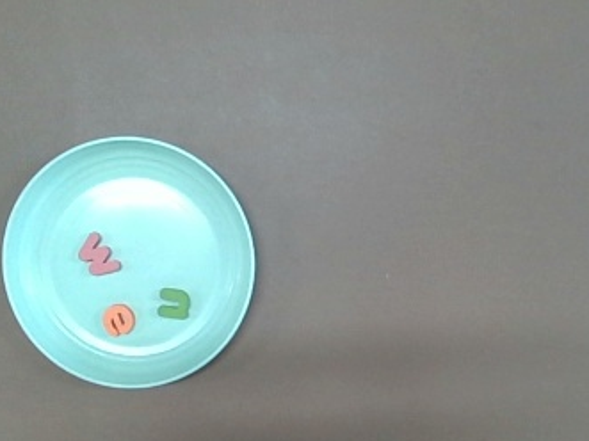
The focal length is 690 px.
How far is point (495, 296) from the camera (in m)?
0.563
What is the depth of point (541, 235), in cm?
55.6
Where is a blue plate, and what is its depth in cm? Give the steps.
Location: (127, 246)
Edges: (4, 262), (253, 262)
Span in the image = 253 - 4 = 249 px
Physical span ≈ 19.6 cm
Depth = focal length · physical span / span in the image = 690 · 19.6 / 249 = 54.3 cm
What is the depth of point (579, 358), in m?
0.567
